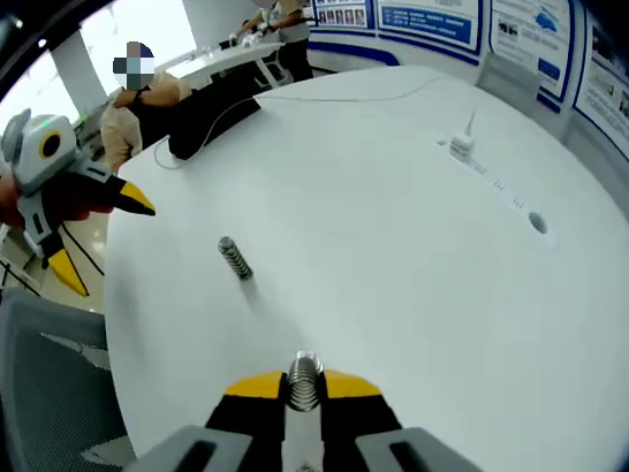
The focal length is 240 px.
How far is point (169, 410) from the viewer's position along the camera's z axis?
156 millimetres

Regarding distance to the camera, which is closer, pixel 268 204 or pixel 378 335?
pixel 378 335

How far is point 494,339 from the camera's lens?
0.566 ft

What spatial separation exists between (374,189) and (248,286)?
0.20 metres

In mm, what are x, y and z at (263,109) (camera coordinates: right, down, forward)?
(-117, -303, 514)

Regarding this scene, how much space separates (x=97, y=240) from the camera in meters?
1.51

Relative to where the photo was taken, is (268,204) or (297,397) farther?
(268,204)

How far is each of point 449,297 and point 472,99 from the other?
68.5 centimetres

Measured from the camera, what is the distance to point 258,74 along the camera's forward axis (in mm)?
1690

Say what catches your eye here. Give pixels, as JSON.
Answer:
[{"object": "spring", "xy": [301, 382]}]

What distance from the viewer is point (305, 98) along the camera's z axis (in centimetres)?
52.8

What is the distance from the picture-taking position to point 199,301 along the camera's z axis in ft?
0.75

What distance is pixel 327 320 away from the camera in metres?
0.21

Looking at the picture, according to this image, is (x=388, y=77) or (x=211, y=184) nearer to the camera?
(x=211, y=184)

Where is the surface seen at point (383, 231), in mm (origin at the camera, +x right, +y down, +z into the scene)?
(76, -5, 261)

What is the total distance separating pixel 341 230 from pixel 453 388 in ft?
0.65

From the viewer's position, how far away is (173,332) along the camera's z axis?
20.8 centimetres

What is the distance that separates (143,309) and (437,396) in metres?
0.32
